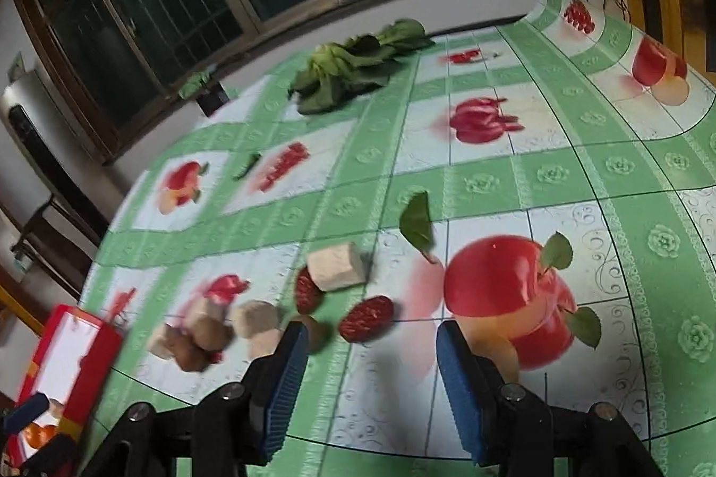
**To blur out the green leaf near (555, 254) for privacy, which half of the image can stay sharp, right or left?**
left

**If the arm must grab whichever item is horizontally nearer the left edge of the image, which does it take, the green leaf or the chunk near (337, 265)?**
the chunk

